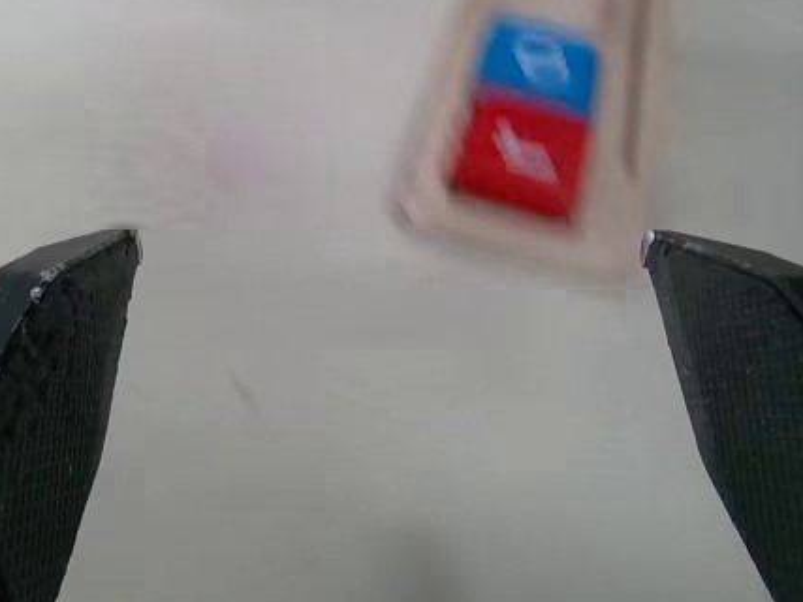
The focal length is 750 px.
For the red block at (523,153) to be kept by the crop, which half of the frame should be trimmed off, left or right? left
Turning the photo upside down by flipping it top to bottom, on which side would the red block at (523,153) appear, right or left? right
If I add a logo on one half, which half makes it overlap the blue block at (544,63), right or left? right
